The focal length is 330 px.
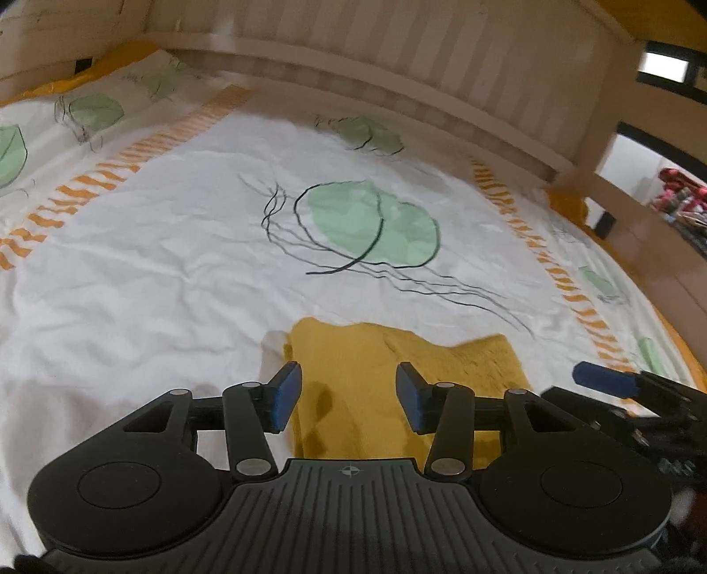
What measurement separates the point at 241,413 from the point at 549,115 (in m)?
1.460

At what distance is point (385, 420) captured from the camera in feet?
0.715

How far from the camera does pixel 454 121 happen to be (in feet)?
3.422

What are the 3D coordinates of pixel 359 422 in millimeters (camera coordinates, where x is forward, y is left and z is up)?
(211, -7, -84)

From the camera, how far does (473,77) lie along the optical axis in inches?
36.88

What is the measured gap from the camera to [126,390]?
0.555 feet

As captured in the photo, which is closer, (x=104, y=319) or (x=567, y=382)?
(x=104, y=319)

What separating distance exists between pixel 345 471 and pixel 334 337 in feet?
0.669

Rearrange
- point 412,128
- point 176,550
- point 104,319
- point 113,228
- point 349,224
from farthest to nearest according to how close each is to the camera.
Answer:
point 412,128 > point 349,224 > point 113,228 > point 104,319 > point 176,550

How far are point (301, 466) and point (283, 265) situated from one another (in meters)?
0.279

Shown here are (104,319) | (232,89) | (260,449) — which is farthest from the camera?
(232,89)

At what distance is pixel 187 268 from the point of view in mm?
281

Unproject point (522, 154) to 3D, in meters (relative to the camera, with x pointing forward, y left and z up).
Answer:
(1.095, -0.692, 0.569)

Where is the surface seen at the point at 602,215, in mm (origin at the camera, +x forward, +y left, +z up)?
(947, -959, 310)

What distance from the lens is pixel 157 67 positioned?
27.07 inches

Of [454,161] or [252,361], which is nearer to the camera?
[252,361]

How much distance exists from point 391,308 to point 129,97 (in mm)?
776

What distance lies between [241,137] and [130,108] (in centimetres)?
29.9

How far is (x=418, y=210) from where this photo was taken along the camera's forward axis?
1.829 feet

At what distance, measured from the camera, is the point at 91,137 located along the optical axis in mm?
431

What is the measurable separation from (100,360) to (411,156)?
876mm

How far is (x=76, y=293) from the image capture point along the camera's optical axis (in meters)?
0.206

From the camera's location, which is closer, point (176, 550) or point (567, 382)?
point (176, 550)
